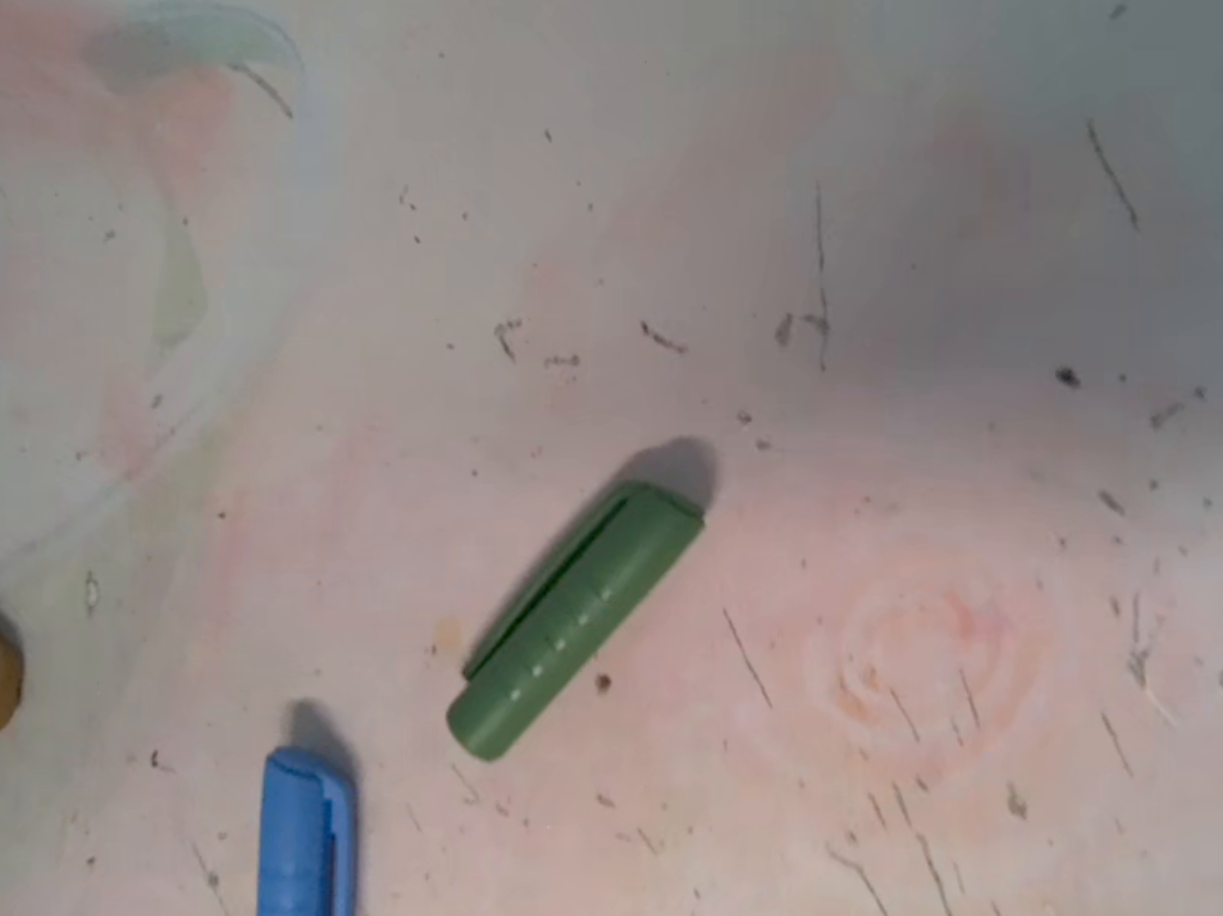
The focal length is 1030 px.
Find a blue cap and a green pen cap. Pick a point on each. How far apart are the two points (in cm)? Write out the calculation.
Blue cap: pixel (308, 797), depth ≈ 19.6 cm
Green pen cap: pixel (633, 537), depth ≈ 17.9 cm
Offset in the image plane ≈ 7.9 cm
Depth offset = 19.6 - 17.9 = 1.7 cm
Distance = √(offset in the image plane² + depth offset²) = √(7.9² + 1.7²) = 8.1 cm
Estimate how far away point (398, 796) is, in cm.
20.2
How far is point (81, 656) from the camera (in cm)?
22.1
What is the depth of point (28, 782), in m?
0.226
